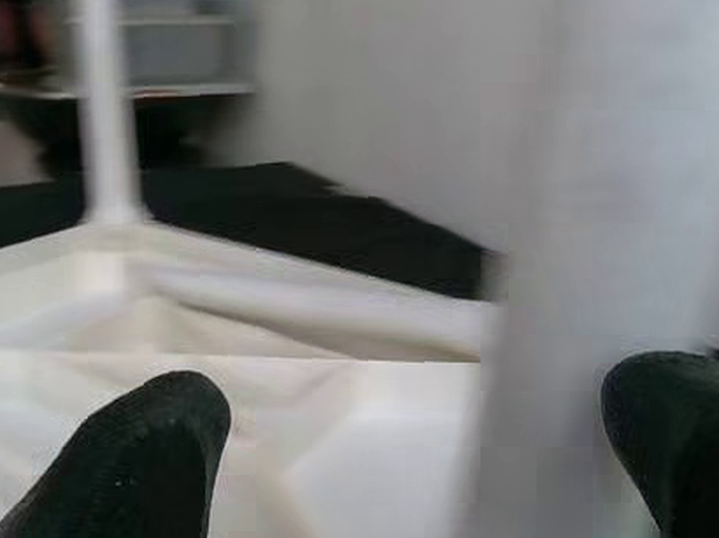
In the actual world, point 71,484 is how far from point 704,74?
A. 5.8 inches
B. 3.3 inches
B.
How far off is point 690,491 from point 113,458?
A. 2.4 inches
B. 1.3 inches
A.
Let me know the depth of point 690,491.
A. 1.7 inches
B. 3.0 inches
B.
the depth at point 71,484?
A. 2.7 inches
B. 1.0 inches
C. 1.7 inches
A.
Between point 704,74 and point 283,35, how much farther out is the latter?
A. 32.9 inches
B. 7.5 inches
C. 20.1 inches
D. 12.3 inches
A.
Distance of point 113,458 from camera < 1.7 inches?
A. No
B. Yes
A.
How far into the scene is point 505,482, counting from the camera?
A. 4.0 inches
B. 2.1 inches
A.
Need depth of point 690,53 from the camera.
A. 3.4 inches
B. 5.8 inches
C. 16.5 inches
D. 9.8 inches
A.
